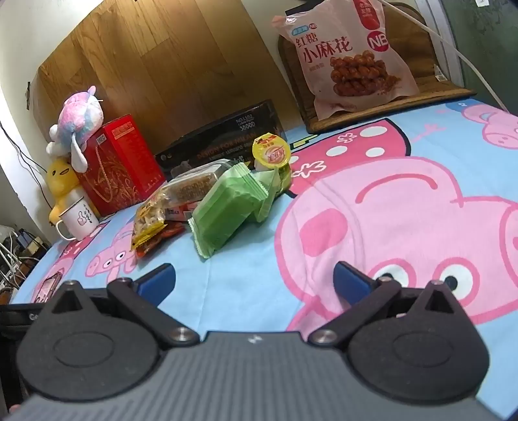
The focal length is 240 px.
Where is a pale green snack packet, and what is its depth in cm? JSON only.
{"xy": [236, 195], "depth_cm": 20.9}
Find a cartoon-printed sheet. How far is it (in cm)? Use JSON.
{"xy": [412, 196], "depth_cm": 16.5}
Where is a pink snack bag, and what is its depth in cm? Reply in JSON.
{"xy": [351, 67], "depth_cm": 34.4}
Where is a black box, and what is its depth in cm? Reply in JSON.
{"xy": [229, 138], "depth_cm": 34.2}
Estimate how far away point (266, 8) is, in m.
0.379
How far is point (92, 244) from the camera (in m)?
0.414
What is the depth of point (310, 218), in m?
0.204
